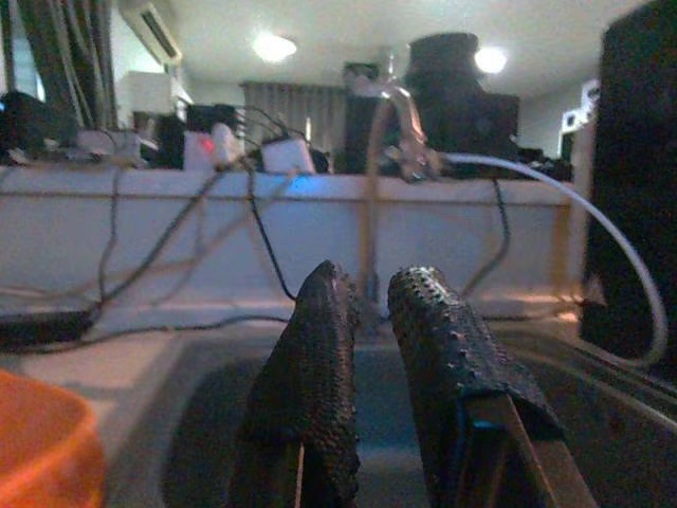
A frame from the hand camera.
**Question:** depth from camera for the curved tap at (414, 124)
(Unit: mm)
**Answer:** 431 millimeters

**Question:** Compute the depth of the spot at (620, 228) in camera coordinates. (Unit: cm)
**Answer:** 52.2 centimeters

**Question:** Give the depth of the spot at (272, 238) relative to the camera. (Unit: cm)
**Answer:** 61.6 centimeters

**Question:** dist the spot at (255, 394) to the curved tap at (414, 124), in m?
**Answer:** 0.405 meters

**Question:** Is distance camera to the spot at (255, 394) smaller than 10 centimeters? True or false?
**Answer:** true

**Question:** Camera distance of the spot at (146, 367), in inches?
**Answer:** 19.4 inches

